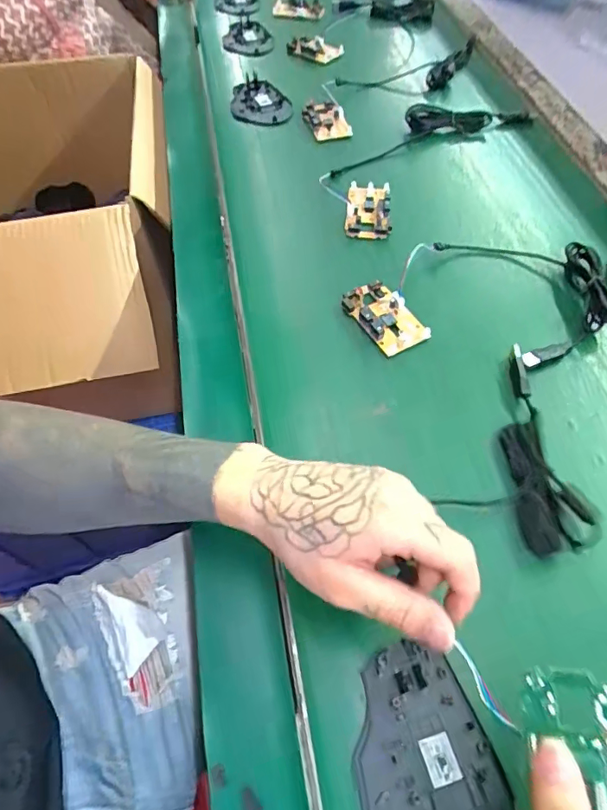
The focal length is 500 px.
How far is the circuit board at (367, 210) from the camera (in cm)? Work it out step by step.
Endpoints: (370, 181), (370, 240)
Actual span ≈ 6.0 cm
Apparent span = 240 − 181 = 59 px
Distance = focal length × actual span / apparent span = 500 × 6.0 / 59 = 50.8 cm
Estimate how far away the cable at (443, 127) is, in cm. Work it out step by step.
Endpoints: (328, 173), (534, 118)
Actual span ≈ 25.6 cm
Apparent span = √((534 − 328)² + (173 − 118)²) = 213 px
Distance = focal length × actual span / apparent span = 500 × 25.6 / 213 = 60.1 cm
